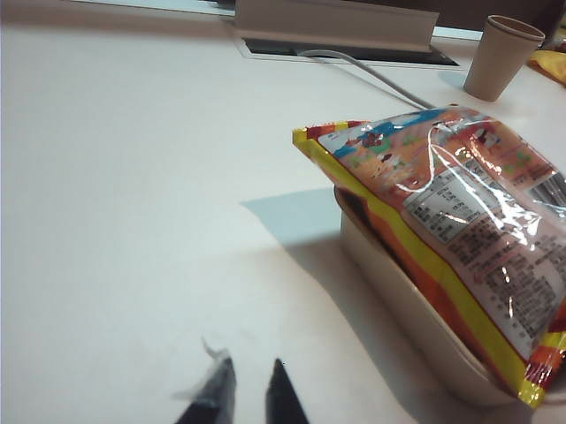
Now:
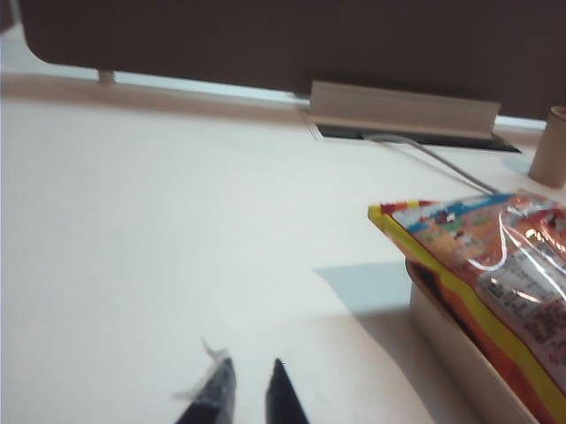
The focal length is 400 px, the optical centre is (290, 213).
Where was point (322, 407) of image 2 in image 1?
[250, 346]
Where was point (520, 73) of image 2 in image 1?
out of view
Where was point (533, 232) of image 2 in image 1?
[462, 150]
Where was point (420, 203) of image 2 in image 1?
[349, 125]
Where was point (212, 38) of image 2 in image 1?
out of view
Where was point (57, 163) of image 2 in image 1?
out of view
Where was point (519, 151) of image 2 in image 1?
[456, 64]
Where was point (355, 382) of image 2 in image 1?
[285, 317]
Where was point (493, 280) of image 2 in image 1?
[420, 203]
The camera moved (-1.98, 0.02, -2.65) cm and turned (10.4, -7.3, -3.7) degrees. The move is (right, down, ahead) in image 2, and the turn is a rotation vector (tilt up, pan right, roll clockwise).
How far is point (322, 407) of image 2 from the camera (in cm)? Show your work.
Match in image 1: (250, 346)
Lens distortion: small
With the camera's turn undone = (250, 346) rotated by (-10.4, 7.3, 3.7) degrees = (288, 430)
Disparity in x = 288 - 322 = -34 px
Pixels from centre = 288 - 290 = -2 px
Depth = (focal length * move right - pixels from centre * move ahead) / disparity = (400 * (-1.98) - (-2) * (-2.65)) / (-34) = (-792 - 5.3) / (-34) = -797.3 / (-34) = 23.4 cm
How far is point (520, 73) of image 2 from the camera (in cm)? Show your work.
Match in image 1: out of view, so can't triangulate
Estimated depth ≈ 74.0 cm
